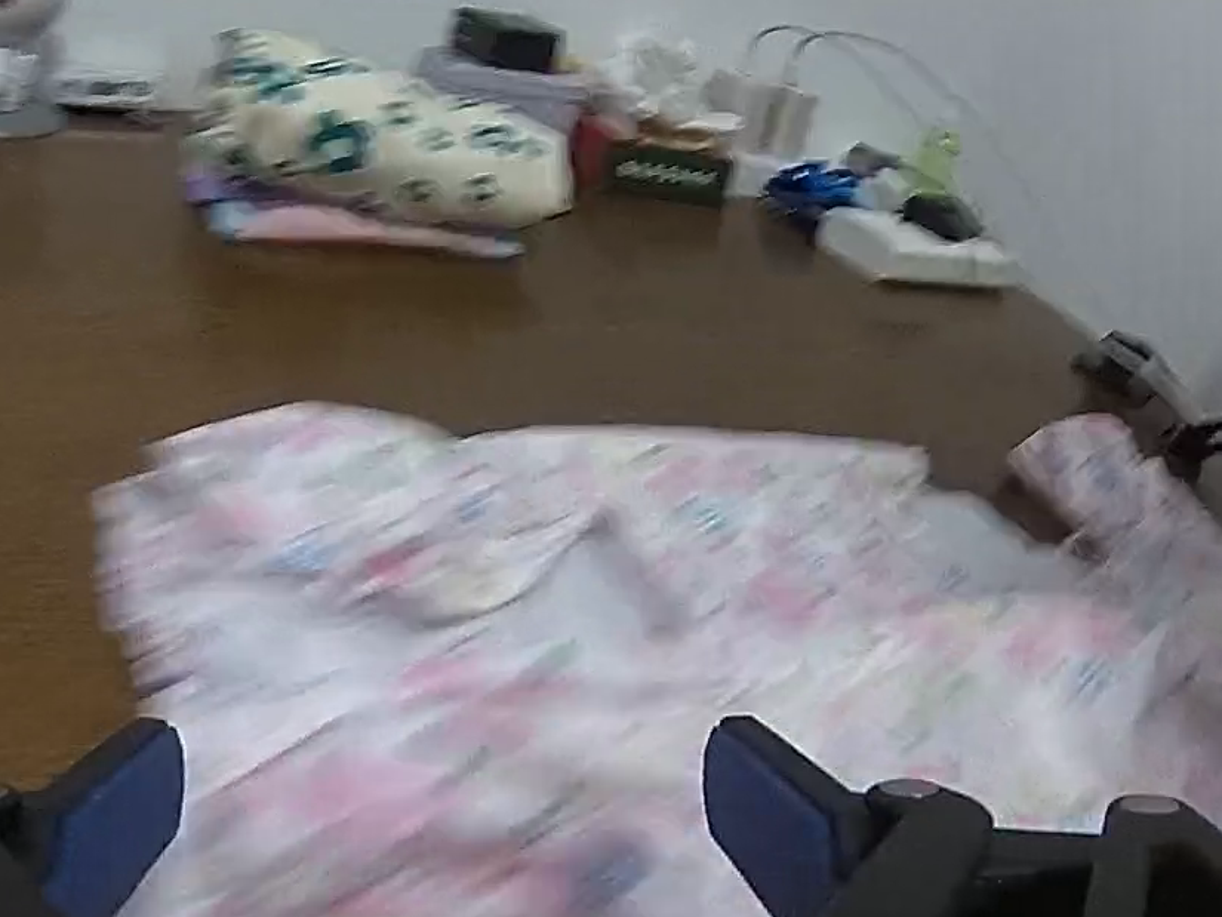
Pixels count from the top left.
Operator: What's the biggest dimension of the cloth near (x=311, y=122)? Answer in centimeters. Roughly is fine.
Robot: 19 centimetres.
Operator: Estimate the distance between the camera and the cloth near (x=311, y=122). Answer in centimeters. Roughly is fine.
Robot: 49 centimetres.
